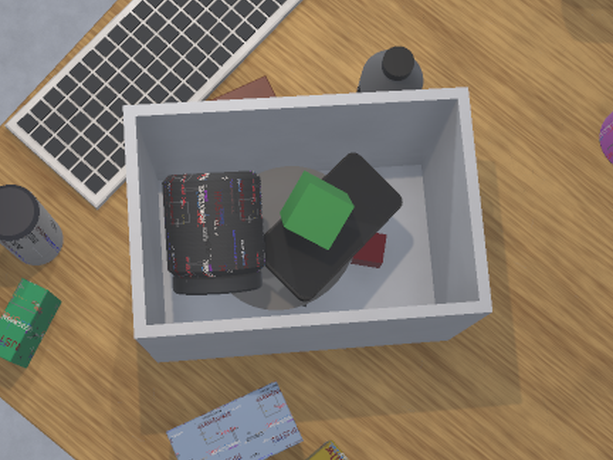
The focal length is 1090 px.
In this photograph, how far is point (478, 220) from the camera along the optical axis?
93.4 centimetres

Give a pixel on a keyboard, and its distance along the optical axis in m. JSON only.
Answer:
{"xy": [180, 37], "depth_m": 1.171}

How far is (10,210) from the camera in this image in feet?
3.298

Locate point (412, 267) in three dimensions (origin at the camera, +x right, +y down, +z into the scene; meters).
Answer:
(0.111, 0.040, 1.145)

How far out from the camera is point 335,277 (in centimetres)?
101.0

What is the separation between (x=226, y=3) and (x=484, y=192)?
1.129ft

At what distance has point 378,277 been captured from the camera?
1.141 metres

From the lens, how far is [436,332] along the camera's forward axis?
41.31 inches

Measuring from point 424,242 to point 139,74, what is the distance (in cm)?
34.9

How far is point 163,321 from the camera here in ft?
3.607

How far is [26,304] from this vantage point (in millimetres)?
1045

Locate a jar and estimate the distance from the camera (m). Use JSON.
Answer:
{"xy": [214, 232], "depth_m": 0.907}

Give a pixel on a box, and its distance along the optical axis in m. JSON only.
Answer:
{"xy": [23, 324], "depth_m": 1.041}

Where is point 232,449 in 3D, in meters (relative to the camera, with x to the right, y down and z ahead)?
(-0.070, 0.205, 1.021)

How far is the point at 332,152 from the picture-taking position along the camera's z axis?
1097 mm
